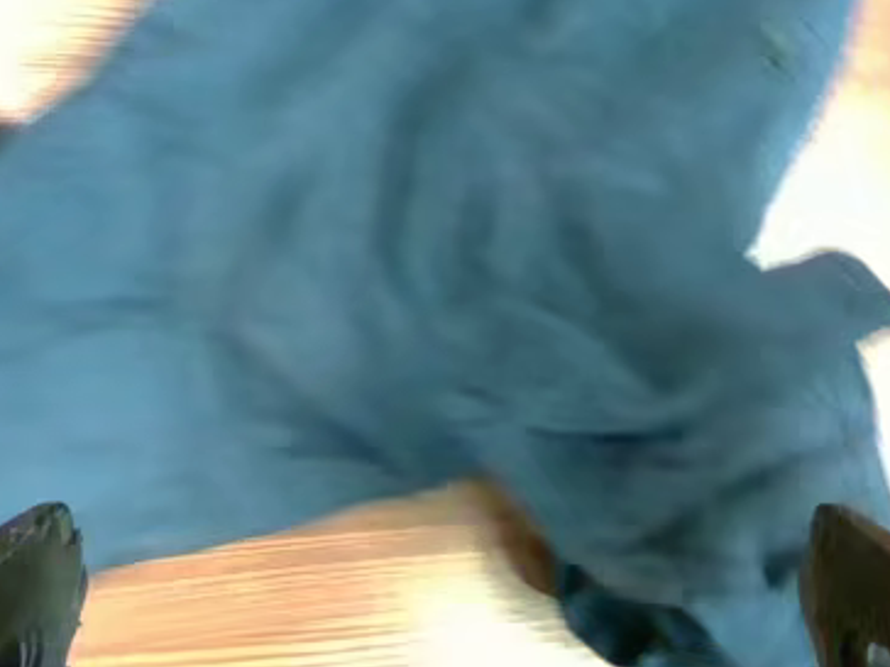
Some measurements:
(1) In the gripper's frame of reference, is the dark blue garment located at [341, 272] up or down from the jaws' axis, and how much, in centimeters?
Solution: The gripper's vertical error to the dark blue garment located at [341, 272], expressed in its own frame, is 7.2 cm down.
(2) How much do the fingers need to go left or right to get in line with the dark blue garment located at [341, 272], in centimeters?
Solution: Taken left-right from the claw, the dark blue garment located at [341, 272] is located 4.3 cm to the left.
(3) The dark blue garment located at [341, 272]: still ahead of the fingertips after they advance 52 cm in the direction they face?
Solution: Nope
